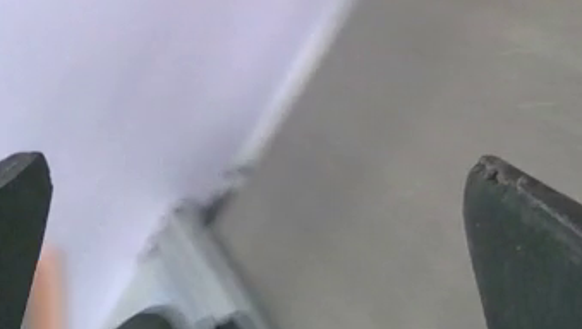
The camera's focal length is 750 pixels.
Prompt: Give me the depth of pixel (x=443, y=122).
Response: 620 millimetres

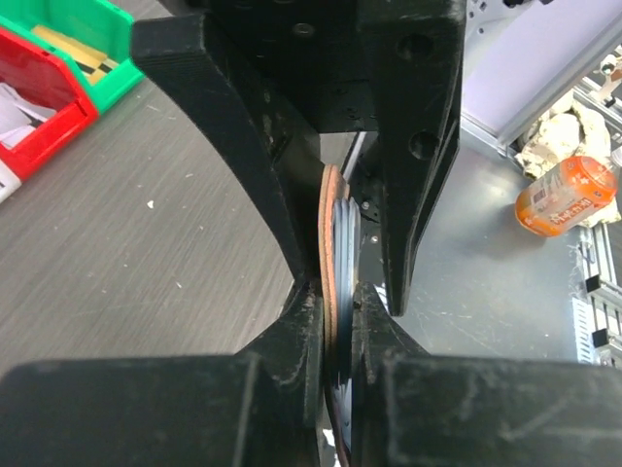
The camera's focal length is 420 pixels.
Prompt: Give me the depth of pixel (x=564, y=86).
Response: 756 millimetres

